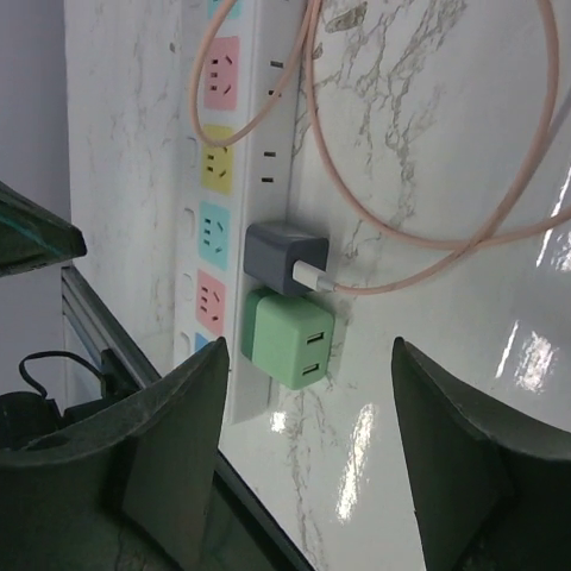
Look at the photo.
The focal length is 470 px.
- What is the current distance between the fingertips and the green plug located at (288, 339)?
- 8.0 cm.
